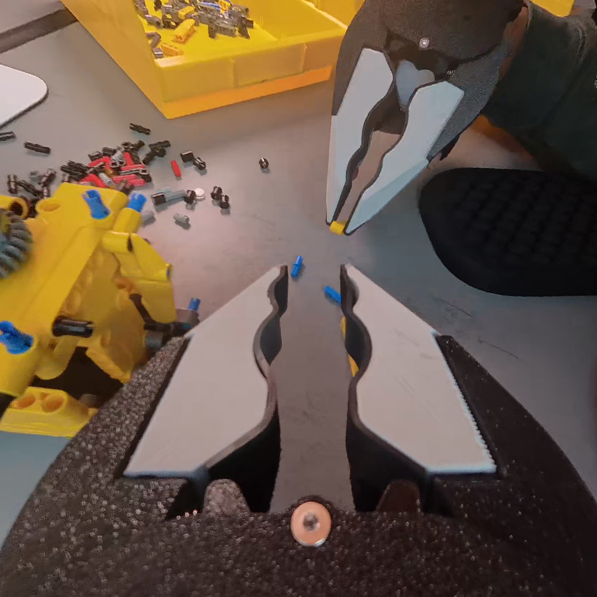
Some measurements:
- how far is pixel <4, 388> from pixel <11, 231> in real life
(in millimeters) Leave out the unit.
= 44
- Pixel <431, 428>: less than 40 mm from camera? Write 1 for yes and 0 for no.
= 0
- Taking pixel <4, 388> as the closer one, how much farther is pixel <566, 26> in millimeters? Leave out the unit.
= 151
